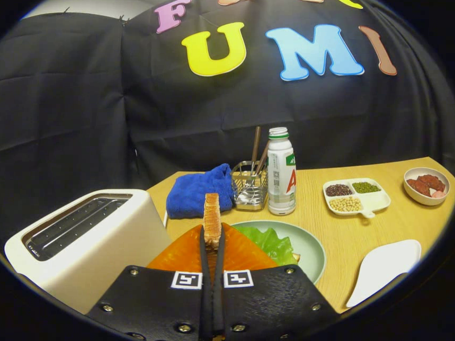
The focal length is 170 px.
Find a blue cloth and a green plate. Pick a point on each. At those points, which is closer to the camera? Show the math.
Blue cloth: pixel (193, 185), depth ≈ 44.7 cm
Green plate: pixel (306, 244), depth ≈ 20.5 cm
Depths: 20.5 < 44.7
Closer to the camera: green plate
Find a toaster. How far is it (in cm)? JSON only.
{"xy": [101, 235], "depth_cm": 10.5}
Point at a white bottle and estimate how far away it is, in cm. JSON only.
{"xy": [280, 149], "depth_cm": 31.7}
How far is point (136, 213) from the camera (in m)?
0.151
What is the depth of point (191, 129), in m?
0.785
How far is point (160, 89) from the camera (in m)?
0.793
